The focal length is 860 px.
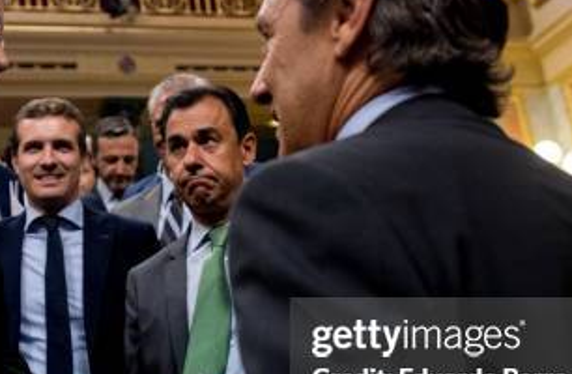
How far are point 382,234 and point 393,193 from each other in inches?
2.0

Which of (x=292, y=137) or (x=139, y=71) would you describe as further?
(x=139, y=71)

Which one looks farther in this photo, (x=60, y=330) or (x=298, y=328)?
(x=60, y=330)

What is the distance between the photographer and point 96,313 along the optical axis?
241cm

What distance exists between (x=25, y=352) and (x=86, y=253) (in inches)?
14.2

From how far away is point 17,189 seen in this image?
3.92 meters

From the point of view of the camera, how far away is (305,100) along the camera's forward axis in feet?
3.53

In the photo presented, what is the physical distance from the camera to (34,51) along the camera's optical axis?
28.7 feet

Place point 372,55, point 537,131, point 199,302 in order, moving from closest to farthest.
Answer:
point 372,55 < point 199,302 < point 537,131

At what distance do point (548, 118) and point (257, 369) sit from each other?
8854 millimetres

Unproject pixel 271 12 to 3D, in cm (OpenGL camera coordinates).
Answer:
(-2, 23, -116)

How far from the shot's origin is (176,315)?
1.98 m

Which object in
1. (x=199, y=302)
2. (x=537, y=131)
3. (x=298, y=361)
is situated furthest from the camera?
(x=537, y=131)

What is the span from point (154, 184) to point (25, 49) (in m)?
5.51

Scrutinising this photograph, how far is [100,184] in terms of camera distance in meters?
4.80

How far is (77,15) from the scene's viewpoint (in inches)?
354

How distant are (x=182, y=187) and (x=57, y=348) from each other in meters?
0.56

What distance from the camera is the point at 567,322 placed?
81 cm

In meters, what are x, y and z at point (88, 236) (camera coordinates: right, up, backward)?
(-0.60, -0.15, -2.57)

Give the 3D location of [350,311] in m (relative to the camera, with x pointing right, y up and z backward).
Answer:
(0.05, -0.11, -0.74)

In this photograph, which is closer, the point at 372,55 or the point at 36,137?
the point at 372,55

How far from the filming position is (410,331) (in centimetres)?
75

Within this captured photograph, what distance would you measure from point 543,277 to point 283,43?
48 centimetres
